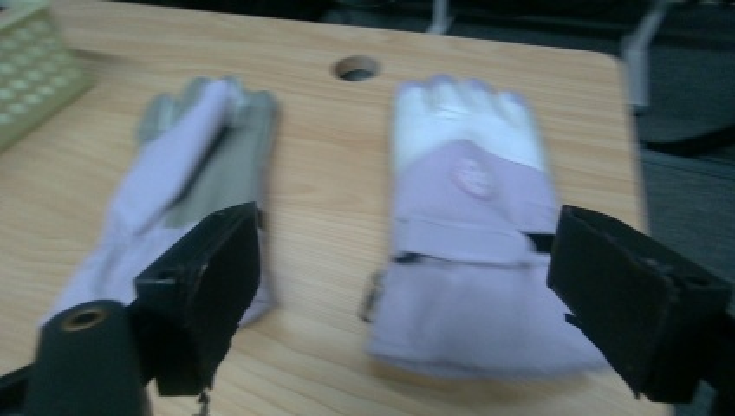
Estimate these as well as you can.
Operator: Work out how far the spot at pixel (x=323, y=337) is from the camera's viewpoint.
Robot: 21.4 centimeters
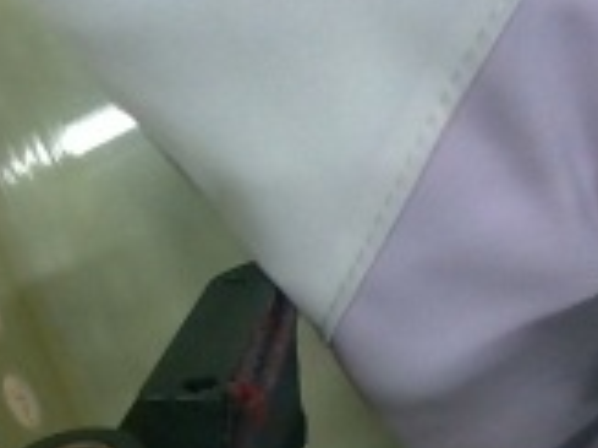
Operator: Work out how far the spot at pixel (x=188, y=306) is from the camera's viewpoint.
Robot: 13.7 centimeters
